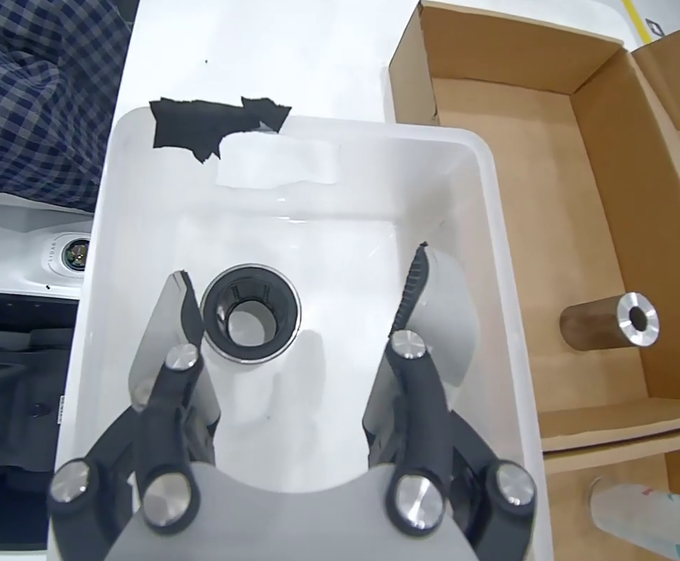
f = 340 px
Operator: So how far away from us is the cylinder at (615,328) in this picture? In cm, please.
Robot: About 24.3 cm.
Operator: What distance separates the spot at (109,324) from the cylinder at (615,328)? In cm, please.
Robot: About 31.5 cm.
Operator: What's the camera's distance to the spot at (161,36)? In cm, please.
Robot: About 27.4 cm.
